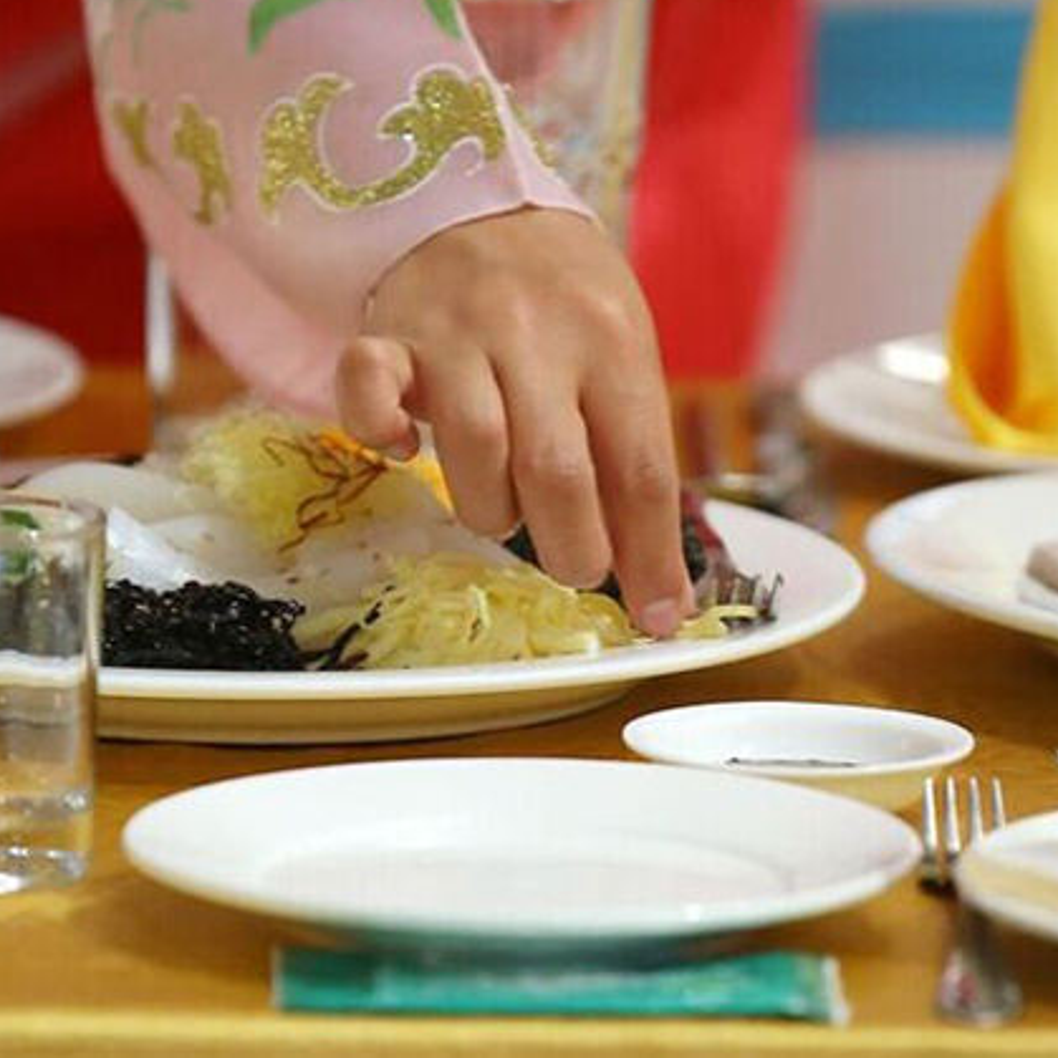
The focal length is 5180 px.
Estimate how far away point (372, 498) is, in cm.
172.8
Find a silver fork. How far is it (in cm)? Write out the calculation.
Pixel: (970, 930)
Opposite edges: (950, 776), (980, 1026)
Apparent span = √((980 - 950)² + (1026 - 776)²) = 252 px
Real span ≈ 6.8 cm
Distance = focal length × real span / apparent span = 5180 × 6.8 / 252 = 139.8 cm
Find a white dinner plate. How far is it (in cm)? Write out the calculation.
Pixel: (516, 849)
Opposite edges: (122, 842), (910, 857)
Apparent span = √((910 - 122)² + (857 - 842)²) = 788 px
Real span ≈ 21.9 cm
Distance = focal length × real span / apparent span = 5180 × 21.9 / 788 = 144.0 cm
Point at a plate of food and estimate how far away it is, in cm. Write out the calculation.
Pixel: (390, 599)
Opposite edges: (109, 584), (837, 622)
Apparent span = √((837 - 109)² + (622 - 584)²) = 729 px
Real span ≈ 23.5 cm
Distance = focal length × real span / apparent span = 5180 × 23.5 / 729 = 167.0 cm
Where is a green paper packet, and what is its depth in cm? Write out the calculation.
Pixel: (559, 983)
Opposite edges: (271, 983), (842, 993)
Apparent span = √((842 - 271)² + (993 - 983)²) = 571 px
Real span ≈ 14.9 cm
Distance = focal length × real span / apparent span = 5180 × 14.9 / 571 = 135.2 cm
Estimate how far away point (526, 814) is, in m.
1.478
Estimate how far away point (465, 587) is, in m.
1.672
